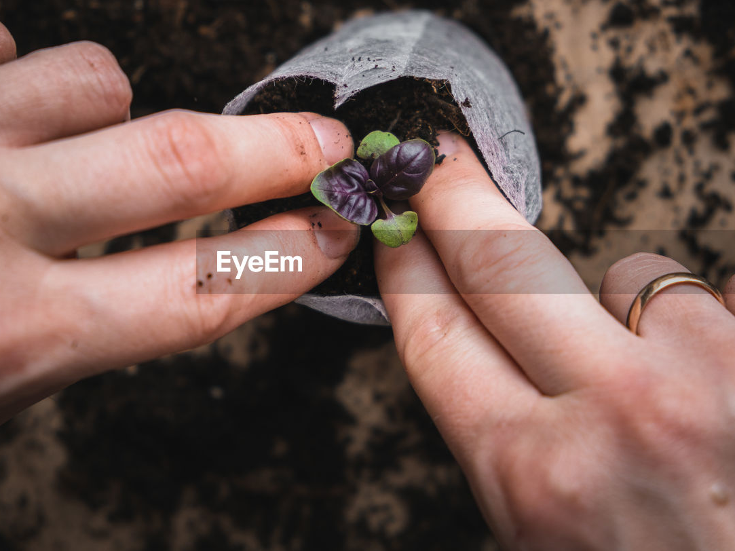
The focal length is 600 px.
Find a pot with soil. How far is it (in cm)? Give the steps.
Pixel: (404, 105)
Opposite edges: (234, 225), (484, 45)
Size in the image = √((484 − 234)² + (225 − 45)²) = 308 px
True size ≈ 7.1 cm
Distance from the camera = focal length × true size / size in the image = 600 × 7.1 / 308 = 13.8 cm
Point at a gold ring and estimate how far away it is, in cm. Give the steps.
Pixel: (662, 286)
Opposite edges: (628, 310), (704, 278)
Size in the image = √((704 − 628)² + (310 − 278)²) = 82 px
True size ≈ 1.6 cm
Distance from the camera = focal length × true size / size in the image = 600 × 1.6 / 82 = 11.7 cm
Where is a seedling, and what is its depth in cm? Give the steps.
Pixel: (378, 184)
Opposite edges: (334, 211), (432, 149)
Size in the image = √((432 − 334)² + (211 − 149)²) = 116 px
True size ≈ 2.3 cm
Distance from the camera = focal length × true size / size in the image = 600 × 2.3 / 116 = 11.9 cm
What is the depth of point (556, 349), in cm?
10.4
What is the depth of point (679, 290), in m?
0.119
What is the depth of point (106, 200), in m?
0.106
